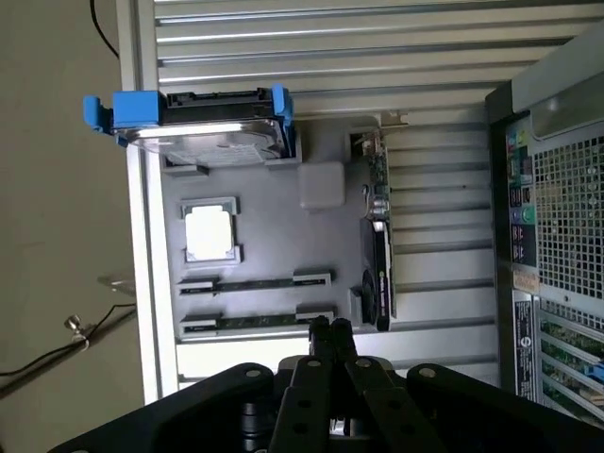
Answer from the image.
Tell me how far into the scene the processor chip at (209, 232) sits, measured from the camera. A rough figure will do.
0.35 m

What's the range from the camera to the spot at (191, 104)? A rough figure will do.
0.22 m

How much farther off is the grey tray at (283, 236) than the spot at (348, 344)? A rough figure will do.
0.23 m

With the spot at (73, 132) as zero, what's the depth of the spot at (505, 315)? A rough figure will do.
-0.88 m

